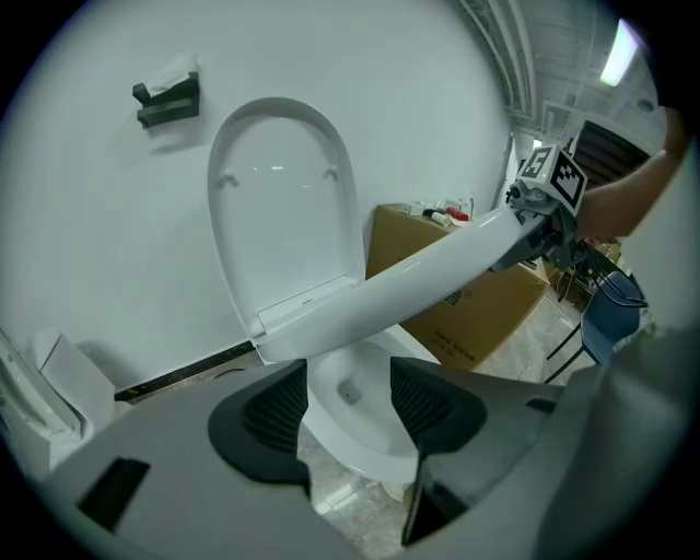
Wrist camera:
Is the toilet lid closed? No, it's up.
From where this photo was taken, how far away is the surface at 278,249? 39.6 cm
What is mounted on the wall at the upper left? It is a dark holder with white tissue paper in it.
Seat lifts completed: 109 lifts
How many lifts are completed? 109 lifts have been completed.
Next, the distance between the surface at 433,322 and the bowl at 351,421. 58.4 cm
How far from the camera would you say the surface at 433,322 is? 76.8 cm
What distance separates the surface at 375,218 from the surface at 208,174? 78.4 cm
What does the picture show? A fisheye view over a gripper's jaws shows a white toilet with its lid up and its seat partly raised by a second gripper, near a cardboard box and a blue chair.
